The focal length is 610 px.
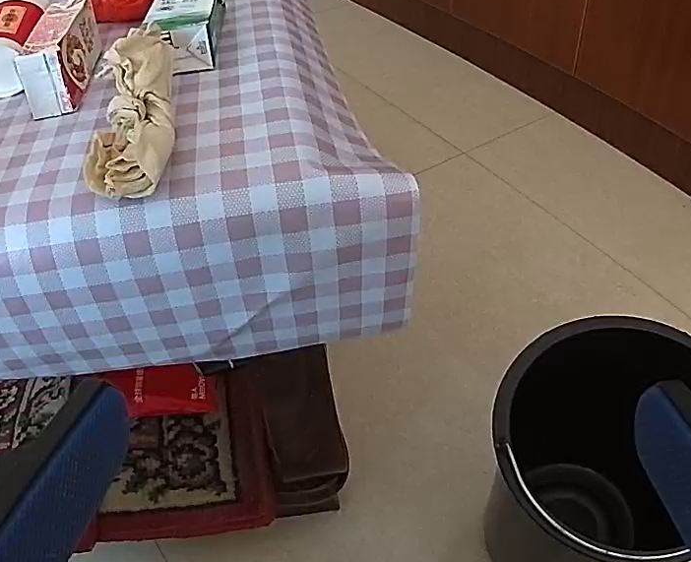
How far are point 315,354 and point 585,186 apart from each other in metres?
0.739

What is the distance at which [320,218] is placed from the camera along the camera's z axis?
326mm

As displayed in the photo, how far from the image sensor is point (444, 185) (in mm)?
1041

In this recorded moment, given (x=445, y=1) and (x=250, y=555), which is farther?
(x=445, y=1)

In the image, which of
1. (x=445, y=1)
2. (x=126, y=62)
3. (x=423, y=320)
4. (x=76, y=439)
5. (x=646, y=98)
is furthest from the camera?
(x=445, y=1)

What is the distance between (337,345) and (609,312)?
40.0 cm

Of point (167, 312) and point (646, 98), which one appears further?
point (646, 98)

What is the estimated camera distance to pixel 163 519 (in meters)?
0.543

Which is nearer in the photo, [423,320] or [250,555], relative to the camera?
[250,555]

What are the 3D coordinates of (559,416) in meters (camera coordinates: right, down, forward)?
(0.221, 0.146, 0.595)

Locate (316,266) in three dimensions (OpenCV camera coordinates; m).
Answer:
(-0.017, -0.008, 0.347)

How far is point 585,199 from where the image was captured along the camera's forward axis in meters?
1.002

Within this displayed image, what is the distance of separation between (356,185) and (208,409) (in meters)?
0.383

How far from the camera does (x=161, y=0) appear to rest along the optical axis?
425 mm

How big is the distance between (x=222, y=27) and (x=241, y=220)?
237 millimetres

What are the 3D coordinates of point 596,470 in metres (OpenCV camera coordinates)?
(0.286, 0.228, 0.637)

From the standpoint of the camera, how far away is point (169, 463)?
0.583 meters

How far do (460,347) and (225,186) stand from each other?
0.547 metres

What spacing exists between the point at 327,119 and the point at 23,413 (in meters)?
0.485

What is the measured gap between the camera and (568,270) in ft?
2.920

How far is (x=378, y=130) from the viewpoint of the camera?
1.163m

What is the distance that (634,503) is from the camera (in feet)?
1.973

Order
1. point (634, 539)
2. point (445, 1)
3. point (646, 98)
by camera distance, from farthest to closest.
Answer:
point (445, 1)
point (646, 98)
point (634, 539)
